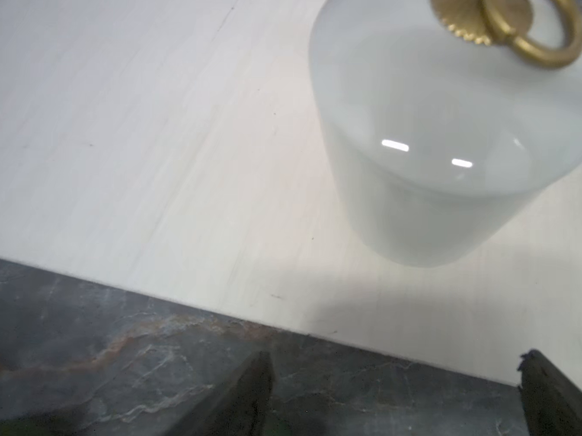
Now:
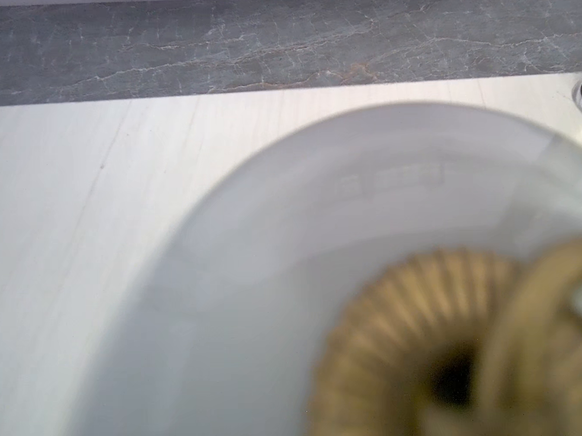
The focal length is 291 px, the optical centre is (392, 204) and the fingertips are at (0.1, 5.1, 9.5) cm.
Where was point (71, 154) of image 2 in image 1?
out of view
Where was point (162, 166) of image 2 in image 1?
[275, 19]
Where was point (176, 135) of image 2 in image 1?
[287, 2]
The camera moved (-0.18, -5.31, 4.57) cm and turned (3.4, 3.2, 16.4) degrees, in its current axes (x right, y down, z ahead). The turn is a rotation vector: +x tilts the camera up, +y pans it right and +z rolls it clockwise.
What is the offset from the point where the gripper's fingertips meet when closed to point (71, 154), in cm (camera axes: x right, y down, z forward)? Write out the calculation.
Match in image 1: out of view, so can't triangulate
Estimated depth ≈ 13.7 cm
Right of the camera ≈ -15.2 cm
Down from the camera ≈ -2.2 cm
From the fingertips = (right, down, depth) − fingertips = (-15.2, -2.2, 13.7) − (0.1, 5.1, 9.5) = (-15.3, -7.3, 4.2) cm
Would the fingertips close on that exact spot? no
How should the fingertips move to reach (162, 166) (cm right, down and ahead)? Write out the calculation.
Match in image 1: (275, 19)
Lens distortion: small, but non-square pixels can throw off triangulation
Estimated depth ≈ 13.4 cm
Right of the camera = (x − centre x) × depth ÷ focal length = (162 − 392) × 13.4 ÷ 291 = -10.6 cm
Down from the camera = (y − centre y) × depth ÷ focal length = (166 − 204) × 13.4 ÷ 291 = -1.7 cm
From the fingertips = (right, down, depth) − fingertips = (-10.6, -1.7, 13.4) − (0.1, 5.1, 9.5) = (-10.7, -6.8, 3.9) cm
Would the fingertips close on that exact spot? no
